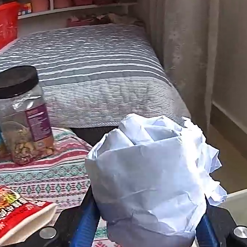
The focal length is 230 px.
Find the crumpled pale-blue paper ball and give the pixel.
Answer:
(153, 185)

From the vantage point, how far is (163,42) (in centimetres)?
64.1

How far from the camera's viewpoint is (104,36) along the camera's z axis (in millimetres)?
705

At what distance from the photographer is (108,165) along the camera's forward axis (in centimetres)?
8.8

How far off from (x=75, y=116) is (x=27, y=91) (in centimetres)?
15.3

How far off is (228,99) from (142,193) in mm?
864

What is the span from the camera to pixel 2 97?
336mm

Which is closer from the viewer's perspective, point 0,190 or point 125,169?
point 125,169

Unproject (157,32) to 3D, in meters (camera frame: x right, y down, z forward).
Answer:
(0.103, -0.287, 0.674)

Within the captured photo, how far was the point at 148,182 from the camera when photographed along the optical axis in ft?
0.274

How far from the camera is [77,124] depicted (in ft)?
1.656

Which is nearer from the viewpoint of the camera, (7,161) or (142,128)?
(142,128)

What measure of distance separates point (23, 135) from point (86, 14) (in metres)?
1.071

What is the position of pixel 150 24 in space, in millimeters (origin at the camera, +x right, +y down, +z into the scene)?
(88, -337, 723)

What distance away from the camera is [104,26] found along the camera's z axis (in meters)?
0.857

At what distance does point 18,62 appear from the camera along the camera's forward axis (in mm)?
522

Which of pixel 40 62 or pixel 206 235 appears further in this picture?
pixel 40 62

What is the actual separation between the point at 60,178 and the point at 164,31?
0.487 metres
